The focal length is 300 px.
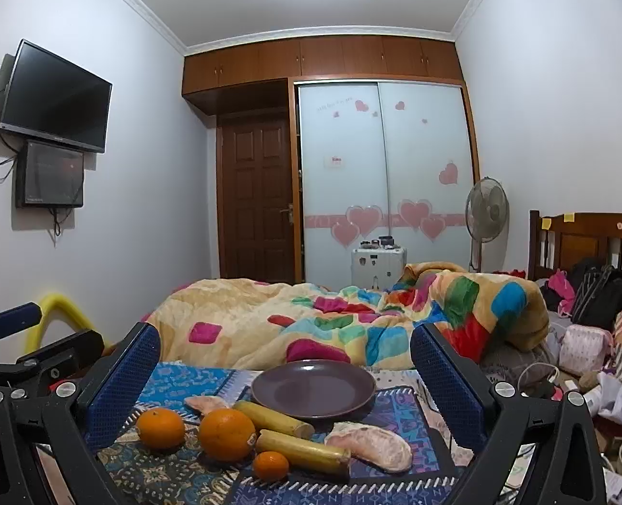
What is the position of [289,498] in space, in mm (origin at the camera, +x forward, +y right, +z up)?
(220, -14, -245)

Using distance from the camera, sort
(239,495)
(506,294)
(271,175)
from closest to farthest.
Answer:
(239,495), (506,294), (271,175)

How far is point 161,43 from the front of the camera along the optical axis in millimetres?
1791

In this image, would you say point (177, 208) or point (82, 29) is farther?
point (177, 208)

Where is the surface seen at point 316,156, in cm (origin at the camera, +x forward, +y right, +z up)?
(229.6, 5.6, 76.9)

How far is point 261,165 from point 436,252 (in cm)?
188.3

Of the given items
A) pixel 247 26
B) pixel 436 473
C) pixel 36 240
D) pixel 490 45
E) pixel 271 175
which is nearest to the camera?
pixel 436 473

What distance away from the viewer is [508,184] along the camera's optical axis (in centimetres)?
171.6

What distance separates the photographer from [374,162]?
224.9 centimetres

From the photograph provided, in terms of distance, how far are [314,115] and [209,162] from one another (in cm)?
132.7

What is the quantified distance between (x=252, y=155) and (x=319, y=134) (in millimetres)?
949

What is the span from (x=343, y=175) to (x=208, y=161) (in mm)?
1564

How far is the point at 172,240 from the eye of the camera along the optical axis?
2255 millimetres

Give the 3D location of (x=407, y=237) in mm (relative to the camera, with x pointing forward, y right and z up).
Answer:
(2262, 765, 117)

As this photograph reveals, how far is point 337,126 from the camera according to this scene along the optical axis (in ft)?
7.390

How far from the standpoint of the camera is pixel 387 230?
228.2cm

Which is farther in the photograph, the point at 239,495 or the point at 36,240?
the point at 36,240

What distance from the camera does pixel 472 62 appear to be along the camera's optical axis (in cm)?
182.3

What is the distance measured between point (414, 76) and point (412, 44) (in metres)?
0.364

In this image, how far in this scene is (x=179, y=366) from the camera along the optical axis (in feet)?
1.726

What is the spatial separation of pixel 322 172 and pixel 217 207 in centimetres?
129.4

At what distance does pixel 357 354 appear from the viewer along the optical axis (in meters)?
0.707

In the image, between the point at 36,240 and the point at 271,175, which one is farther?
the point at 271,175
